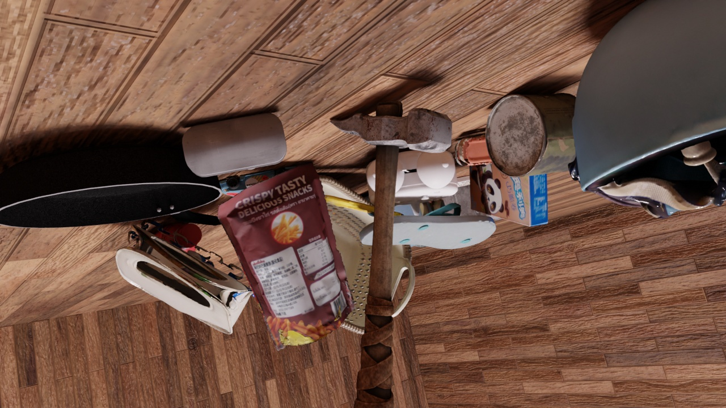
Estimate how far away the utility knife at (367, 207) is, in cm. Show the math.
Edge pixels: (324, 198), (400, 215)
Physical span across the view ≈ 10.9 cm
Apparent span = √((400 − 324)² + (215 − 198)²) = 78 px
Focal length ≈ 520 px
Depth = focal length × physical span ÷ apparent span = 520 × 10.9 ÷ 78 = 72.7 cm
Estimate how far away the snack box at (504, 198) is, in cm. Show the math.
Edge pixels: (469, 187), (547, 202)
Physical span across the view ≈ 11.7 cm
Apparent span = √((547 − 469)² + (202 − 187)²) = 79 px
Depth = focal length × physical span ÷ apparent span = 520 × 11.7 ÷ 79 = 77.0 cm
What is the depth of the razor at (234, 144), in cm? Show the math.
Edge pixels: (183, 154), (285, 136)
Physical span across the view ≈ 10.1 cm
Apparent span = √((285 − 183)² + (154 − 136)²) = 104 px
Depth = focal length × physical span ÷ apparent span = 520 × 10.1 ÷ 104 = 50.5 cm
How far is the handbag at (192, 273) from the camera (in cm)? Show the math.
Edge pixels: (120, 249), (242, 311)
Physical span across the view ≈ 18.9 cm
Apparent span = √((242 − 120)² + (311 − 249)²) = 137 px
Depth = focal length × physical span ÷ apparent span = 520 × 18.9 ÷ 137 = 71.7 cm
